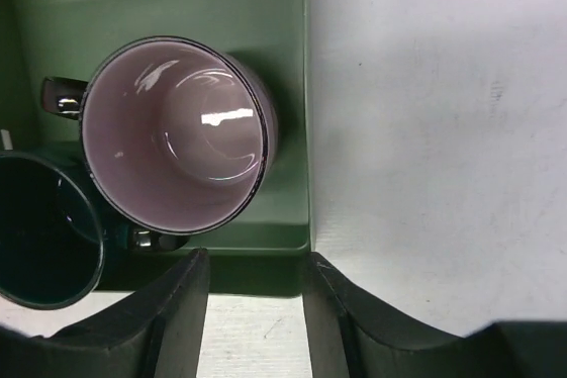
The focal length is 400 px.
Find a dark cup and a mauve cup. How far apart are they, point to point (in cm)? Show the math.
Dark cup: pixel (39, 234), depth ≈ 26.0 cm
Mauve cup: pixel (177, 118), depth ≈ 26.0 cm
Offset in the image plane ≈ 11.8 cm
Depth offset = 26.0 − 26.0 = 0.0 cm
Straight-line distance = √(offset in the image plane² + depth offset²) = √(11.8² + 0.0²) = 11.8 cm
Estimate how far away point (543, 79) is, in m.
0.221
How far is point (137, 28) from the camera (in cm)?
24.8
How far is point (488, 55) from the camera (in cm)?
22.2
